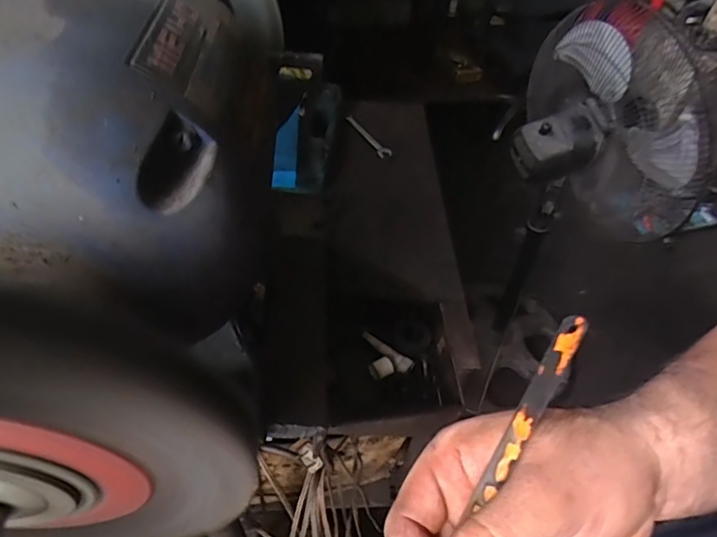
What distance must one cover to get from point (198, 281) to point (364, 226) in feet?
1.961

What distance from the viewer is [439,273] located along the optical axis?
29.15 inches

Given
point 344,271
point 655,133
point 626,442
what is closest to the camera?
point 626,442

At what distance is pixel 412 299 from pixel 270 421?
166 mm

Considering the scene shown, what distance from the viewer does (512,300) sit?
1.817 meters

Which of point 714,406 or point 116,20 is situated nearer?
point 116,20

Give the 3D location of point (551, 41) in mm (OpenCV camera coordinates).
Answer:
(409, -481, 1076)

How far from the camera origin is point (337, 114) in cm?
98.0

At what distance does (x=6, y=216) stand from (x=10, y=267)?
15 mm

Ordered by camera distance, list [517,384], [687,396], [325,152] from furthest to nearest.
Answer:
[517,384] > [325,152] > [687,396]

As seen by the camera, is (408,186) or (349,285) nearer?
(349,285)

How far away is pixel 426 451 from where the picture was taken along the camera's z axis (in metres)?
0.228

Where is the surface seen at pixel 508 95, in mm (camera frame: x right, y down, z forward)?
(689, -795, 2338)

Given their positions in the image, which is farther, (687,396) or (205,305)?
(687,396)

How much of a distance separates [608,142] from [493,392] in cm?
85.8

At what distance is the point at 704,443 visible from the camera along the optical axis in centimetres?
21.9

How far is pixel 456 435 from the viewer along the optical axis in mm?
225

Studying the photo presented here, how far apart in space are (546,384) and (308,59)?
24.0 cm

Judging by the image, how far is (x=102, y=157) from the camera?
0.152 metres

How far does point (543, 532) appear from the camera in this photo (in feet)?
0.584

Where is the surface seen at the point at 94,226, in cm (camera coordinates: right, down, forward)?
(-8.1, -1.3, 15.5)

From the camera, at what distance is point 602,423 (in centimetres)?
21.3

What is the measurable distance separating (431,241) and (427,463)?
56.5 cm
